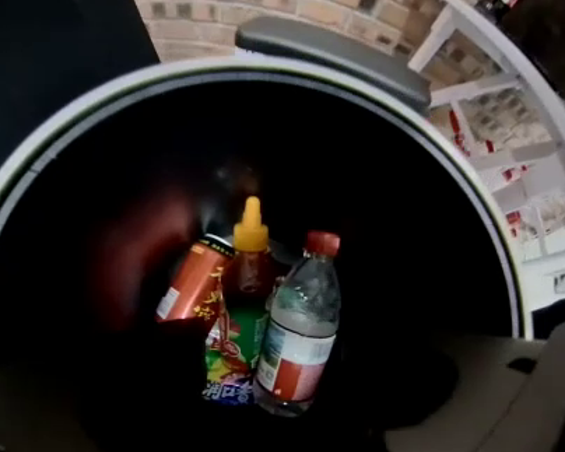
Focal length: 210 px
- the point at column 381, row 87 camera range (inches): 8
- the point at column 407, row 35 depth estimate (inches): 14
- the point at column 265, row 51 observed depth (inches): 7
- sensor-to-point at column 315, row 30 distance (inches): 8
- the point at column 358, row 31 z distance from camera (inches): 15
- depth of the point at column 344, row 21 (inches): 14
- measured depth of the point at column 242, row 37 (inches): 7
